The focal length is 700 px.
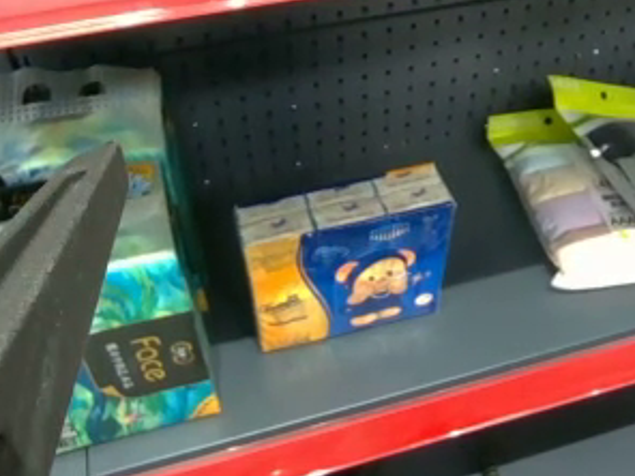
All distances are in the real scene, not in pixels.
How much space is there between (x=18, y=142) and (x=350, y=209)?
0.240 m

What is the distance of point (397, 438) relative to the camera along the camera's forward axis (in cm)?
57.5

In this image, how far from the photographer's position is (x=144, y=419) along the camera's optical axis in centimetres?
54.3

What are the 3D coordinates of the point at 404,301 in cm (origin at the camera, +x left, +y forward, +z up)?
(-7.5, 59.1, -5.2)

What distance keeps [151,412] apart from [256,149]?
290mm

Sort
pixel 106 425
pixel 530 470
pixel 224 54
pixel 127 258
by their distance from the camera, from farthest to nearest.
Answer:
1. pixel 530 470
2. pixel 224 54
3. pixel 106 425
4. pixel 127 258

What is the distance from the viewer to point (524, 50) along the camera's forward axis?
2.355 feet

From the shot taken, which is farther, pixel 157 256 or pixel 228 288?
pixel 228 288

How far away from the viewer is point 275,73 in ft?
2.185

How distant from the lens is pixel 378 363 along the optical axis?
1.934ft

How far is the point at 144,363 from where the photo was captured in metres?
0.490

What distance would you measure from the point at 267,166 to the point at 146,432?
11.69 inches

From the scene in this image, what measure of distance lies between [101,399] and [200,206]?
0.260m

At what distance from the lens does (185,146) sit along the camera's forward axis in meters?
0.689

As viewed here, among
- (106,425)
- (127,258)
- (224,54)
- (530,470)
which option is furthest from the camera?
(530,470)

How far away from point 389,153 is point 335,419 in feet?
1.033

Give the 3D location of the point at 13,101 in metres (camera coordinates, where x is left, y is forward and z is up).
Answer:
(0.226, 0.528, 0.103)

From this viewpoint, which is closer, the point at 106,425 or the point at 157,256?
the point at 157,256

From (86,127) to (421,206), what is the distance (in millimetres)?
248

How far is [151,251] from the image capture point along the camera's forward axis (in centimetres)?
42.4

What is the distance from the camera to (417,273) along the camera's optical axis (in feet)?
1.859

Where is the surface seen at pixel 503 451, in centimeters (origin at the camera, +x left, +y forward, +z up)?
(-24.6, 92.8, -27.9)

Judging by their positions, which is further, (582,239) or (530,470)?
(530,470)
